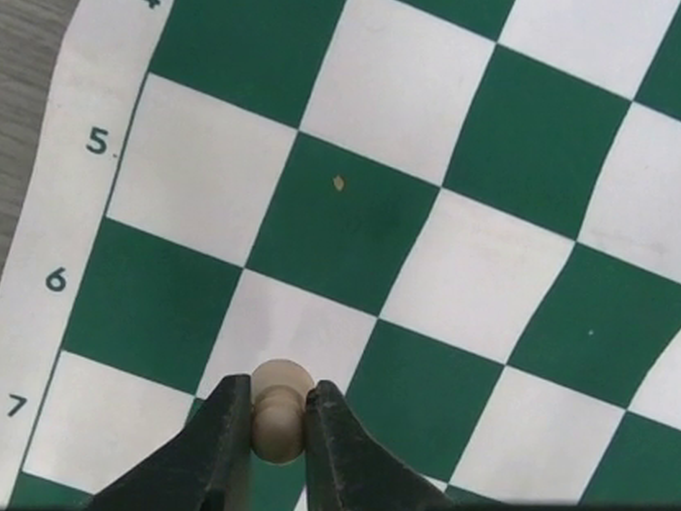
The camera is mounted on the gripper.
Checking: how far is the spot at pixel column 58, row 95 from my camera right now?
16.2 cm

How far does the camera sit from the spot at pixel column 290, row 226?
17.7 cm

What's the distance between the spot at pixel column 166, row 403 and the spot at pixel column 305, row 400?
5.6 cm

Need depth of the spot at pixel column 218, row 126 from the camera.
17.0 cm

The spot at pixel column 305, row 400 or the spot at pixel column 54, row 326: which one is farther away from the camera?
The spot at pixel column 54, row 326

For this image, determine the depth of the spot at pixel column 166, row 403.
18.3 cm

